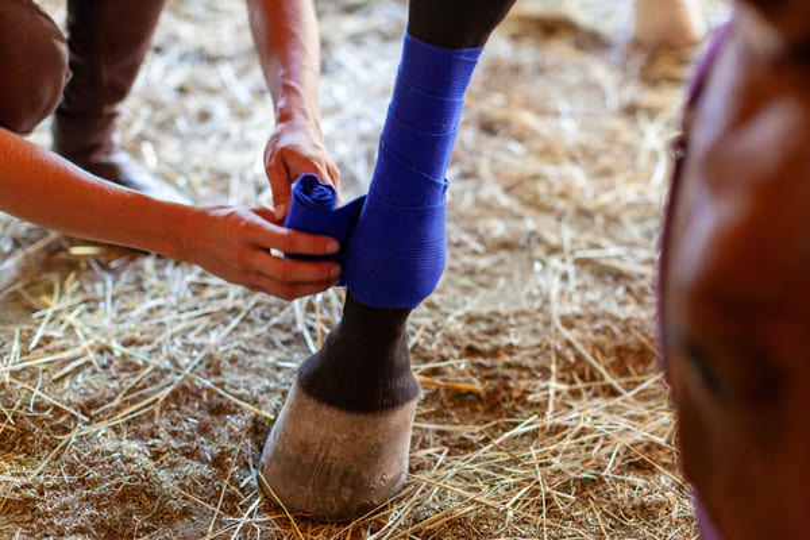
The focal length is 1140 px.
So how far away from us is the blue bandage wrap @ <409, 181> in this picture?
98.6 centimeters
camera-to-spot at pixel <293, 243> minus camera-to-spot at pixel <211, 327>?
-40.7 centimeters
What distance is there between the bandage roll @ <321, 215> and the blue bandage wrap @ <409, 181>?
8.2 centimeters
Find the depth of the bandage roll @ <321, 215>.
98.7 centimeters
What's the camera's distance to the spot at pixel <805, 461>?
72.7 centimeters
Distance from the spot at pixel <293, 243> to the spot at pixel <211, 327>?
44.0 centimeters
